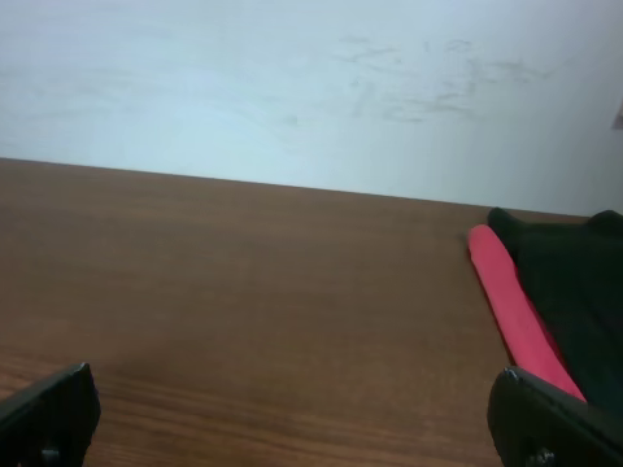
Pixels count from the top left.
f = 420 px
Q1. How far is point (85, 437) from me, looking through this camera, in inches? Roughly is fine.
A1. 3 in.

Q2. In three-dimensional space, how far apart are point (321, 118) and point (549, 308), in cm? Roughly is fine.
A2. Approximately 36 cm.

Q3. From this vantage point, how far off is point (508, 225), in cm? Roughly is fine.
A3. About 55 cm.

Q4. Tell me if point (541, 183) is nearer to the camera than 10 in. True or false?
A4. False.

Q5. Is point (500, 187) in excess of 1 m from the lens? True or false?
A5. False.

